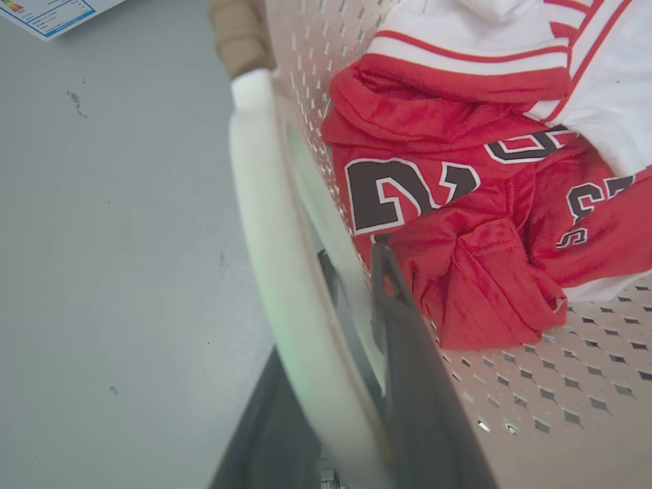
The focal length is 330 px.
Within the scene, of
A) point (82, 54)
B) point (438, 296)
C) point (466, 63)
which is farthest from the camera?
point (82, 54)

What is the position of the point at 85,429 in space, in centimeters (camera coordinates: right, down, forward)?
(-35.1, 27.1, 51.3)

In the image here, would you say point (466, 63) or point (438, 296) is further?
point (438, 296)

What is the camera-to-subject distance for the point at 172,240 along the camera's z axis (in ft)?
1.603

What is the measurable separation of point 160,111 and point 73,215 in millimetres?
186

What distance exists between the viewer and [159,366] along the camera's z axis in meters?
0.506

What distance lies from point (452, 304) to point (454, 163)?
9.6 cm

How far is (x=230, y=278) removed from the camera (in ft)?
1.545

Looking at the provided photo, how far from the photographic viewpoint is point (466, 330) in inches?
8.56

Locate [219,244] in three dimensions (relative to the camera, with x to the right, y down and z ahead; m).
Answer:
(-0.150, -0.001, 0.489)

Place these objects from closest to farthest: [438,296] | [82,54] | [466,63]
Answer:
[466,63] → [438,296] → [82,54]

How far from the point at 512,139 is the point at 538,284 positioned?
9.7cm

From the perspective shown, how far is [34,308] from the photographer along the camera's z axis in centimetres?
49.0

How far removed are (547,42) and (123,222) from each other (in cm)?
51.7

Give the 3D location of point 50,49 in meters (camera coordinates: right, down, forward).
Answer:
(-0.367, -0.260, 0.452)

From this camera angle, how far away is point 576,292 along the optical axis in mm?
212

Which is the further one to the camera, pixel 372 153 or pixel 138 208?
pixel 138 208

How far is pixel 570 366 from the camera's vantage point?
19.0 centimetres

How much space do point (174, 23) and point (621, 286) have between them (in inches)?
22.96

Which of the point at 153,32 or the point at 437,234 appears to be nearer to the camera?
the point at 437,234

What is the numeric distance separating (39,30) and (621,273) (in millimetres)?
597

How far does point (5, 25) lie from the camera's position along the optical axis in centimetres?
44.4

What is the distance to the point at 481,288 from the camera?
0.700 feet
